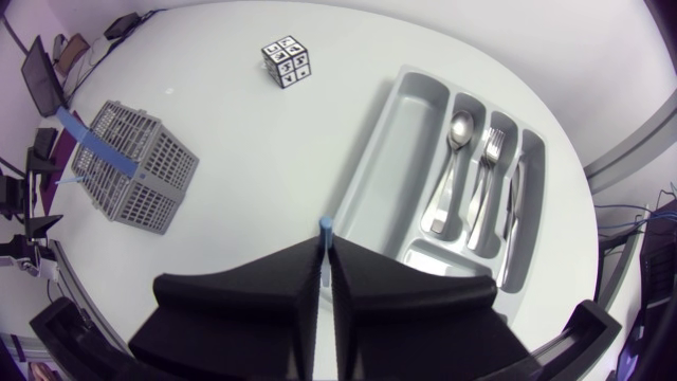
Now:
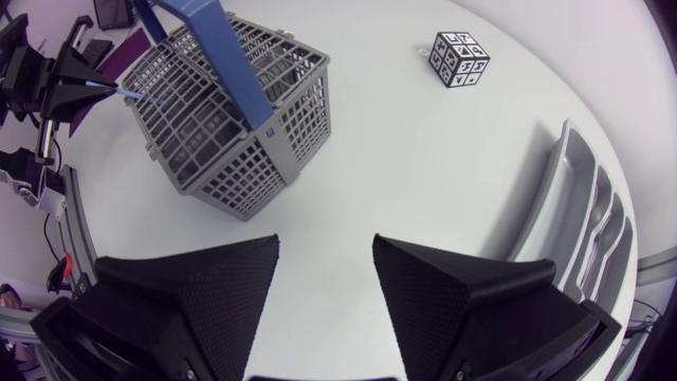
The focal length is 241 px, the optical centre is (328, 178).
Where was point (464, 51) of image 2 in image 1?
[282, 55]
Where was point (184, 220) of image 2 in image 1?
[132, 247]
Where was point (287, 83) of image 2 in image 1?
[141, 145]
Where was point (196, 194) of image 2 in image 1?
[118, 220]
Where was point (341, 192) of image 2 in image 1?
[210, 196]
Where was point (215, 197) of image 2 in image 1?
[130, 220]
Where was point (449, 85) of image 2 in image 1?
[283, 86]
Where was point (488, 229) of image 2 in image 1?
[327, 190]
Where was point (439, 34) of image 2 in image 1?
[262, 50]
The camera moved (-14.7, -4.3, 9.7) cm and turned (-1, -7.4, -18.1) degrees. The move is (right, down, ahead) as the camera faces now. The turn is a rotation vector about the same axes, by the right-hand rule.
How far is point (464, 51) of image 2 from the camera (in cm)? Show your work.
Same point in image 1: (282, 55)
Lens distortion: too large to triangulate
Estimated depth ≈ 25.1 cm
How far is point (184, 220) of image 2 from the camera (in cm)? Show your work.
Same point in image 1: (132, 247)
Lens distortion: too large to triangulate
Estimated depth ≈ 25.5 cm
